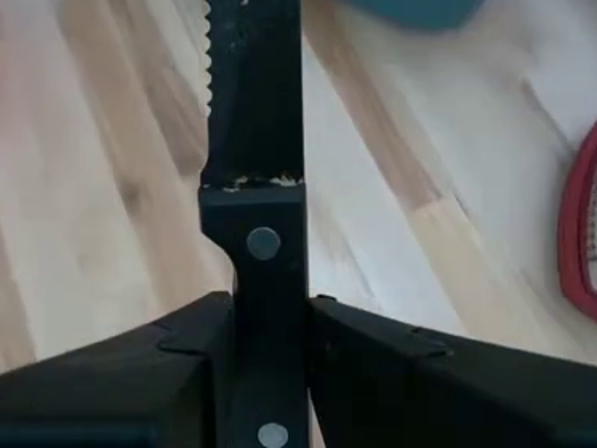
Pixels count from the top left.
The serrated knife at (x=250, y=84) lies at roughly 0.10 m from the camera.
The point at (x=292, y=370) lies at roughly 0.10 m from the camera.
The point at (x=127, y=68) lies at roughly 0.38 m from the camera.
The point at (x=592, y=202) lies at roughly 0.35 m from the camera.
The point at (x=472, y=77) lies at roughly 0.41 m from the camera.
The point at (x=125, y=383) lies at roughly 0.05 m from the camera.
